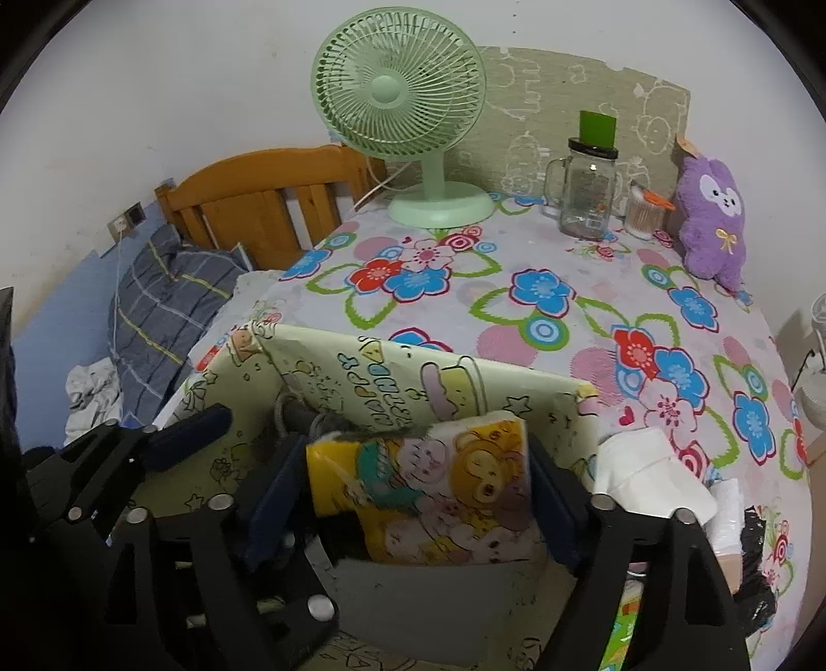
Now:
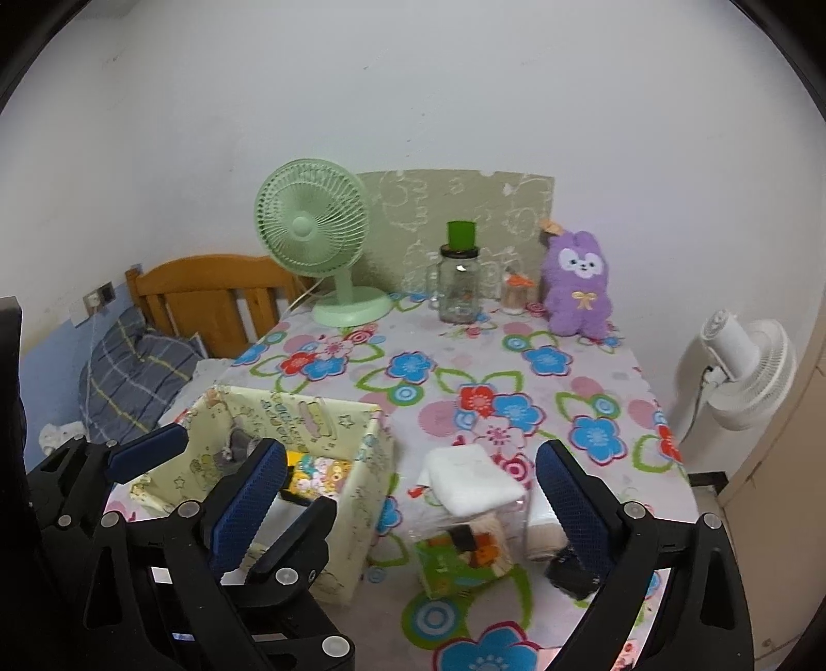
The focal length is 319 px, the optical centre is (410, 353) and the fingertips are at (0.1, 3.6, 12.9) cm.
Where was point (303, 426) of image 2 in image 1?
[422, 404]
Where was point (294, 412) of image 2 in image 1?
[406, 380]
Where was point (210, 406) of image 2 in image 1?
[241, 362]
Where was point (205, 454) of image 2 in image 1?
[237, 444]
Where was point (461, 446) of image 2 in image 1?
[637, 427]
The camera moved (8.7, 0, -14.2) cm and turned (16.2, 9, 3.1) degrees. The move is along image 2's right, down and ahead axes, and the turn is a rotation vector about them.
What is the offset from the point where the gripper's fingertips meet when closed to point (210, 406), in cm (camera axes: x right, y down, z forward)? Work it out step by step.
Match in image 1: (241, 362)
Lens distortion: too large to triangulate
Estimated depth ≈ 28.7 cm
Right of the camera ≈ -21.1 cm
Down from the camera ≈ 5.7 cm
Offset = (right, down, depth) − fingertips = (-21.1, 5.7, 28.7) − (0.1, 3.6, 12.9) = (-21.2, 2.1, 15.8) cm
Would closing now pinch that exact spot? no
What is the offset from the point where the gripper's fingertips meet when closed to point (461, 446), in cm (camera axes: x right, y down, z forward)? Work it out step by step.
Match in image 1: (637, 427)
Lens distortion: too large to triangulate
Estimated depth ≈ 31.8 cm
Right of the camera ≈ 5.3 cm
Down from the camera ≈ 9.6 cm
Offset = (right, down, depth) − fingertips = (5.3, 9.6, 31.8) − (0.1, 3.6, 12.9) = (5.2, 6.0, 18.9) cm
Would closing now pinch that exact spot? no
